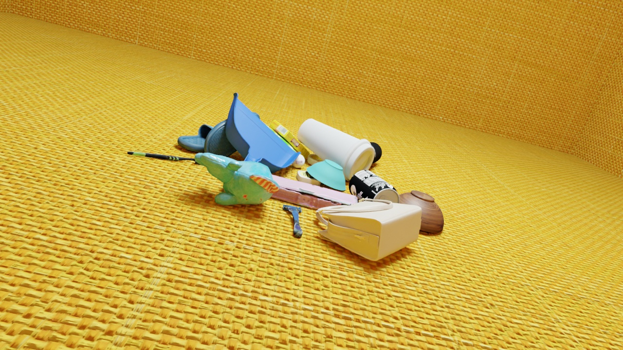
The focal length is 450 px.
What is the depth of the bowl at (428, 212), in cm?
110.4
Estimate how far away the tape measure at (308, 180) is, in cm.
120.8
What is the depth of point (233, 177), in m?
0.88
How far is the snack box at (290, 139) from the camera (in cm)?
136.5
